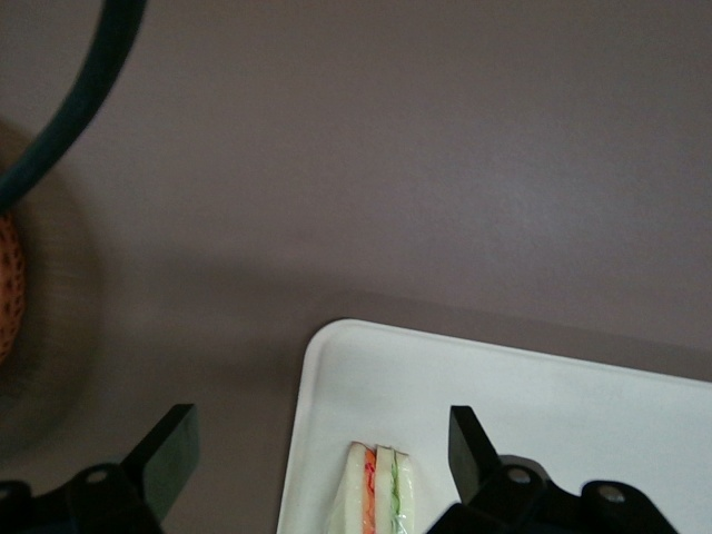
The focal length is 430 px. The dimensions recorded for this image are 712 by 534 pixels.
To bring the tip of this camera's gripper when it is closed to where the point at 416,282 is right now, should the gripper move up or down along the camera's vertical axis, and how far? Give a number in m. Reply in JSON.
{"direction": "up", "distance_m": 0.046}

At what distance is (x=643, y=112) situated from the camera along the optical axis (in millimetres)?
297

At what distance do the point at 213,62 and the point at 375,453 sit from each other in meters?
0.311

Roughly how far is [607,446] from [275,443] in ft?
0.817

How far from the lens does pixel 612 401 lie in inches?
12.34

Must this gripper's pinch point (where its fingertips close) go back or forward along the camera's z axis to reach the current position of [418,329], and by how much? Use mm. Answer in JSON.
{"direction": "forward", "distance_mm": 154}

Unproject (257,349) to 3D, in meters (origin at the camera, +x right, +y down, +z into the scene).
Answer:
(-0.077, 0.058, 0.326)

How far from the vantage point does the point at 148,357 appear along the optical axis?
13.03 inches

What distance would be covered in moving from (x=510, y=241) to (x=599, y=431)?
0.155m

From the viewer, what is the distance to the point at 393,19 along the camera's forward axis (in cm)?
30.0

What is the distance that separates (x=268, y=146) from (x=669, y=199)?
28.7cm

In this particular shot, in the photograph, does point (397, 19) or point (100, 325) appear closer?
point (397, 19)

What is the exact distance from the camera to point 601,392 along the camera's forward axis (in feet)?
1.027

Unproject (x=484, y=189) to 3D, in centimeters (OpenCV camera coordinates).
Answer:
(8.9, -5.9, 30.7)

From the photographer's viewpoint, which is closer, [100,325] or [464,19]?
[464,19]

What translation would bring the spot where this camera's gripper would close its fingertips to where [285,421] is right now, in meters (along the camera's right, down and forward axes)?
(-0.044, 0.061, 0.167)

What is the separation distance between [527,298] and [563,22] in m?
0.192

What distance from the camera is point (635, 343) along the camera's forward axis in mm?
311

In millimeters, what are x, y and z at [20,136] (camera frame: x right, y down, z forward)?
(-252, -102, 320)

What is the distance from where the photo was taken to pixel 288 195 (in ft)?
1.031

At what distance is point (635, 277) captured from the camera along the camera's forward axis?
30.7 cm

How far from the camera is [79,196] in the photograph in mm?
322

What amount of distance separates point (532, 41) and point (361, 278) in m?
0.204

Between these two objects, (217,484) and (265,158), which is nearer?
(265,158)

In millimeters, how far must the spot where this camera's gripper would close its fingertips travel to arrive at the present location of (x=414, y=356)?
162
